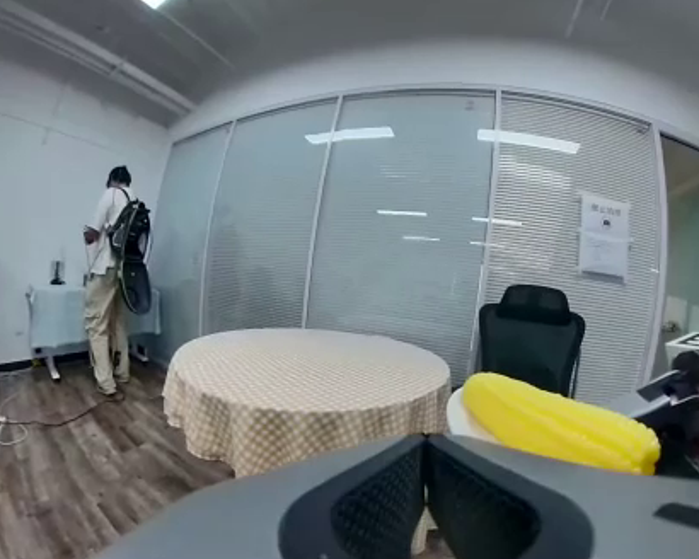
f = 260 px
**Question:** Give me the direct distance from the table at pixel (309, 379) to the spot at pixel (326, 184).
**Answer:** Somewhere around 1344 mm.

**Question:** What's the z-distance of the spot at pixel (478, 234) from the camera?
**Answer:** Depth: 1256 mm.

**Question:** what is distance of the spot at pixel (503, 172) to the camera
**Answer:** 1216 mm, roughly.

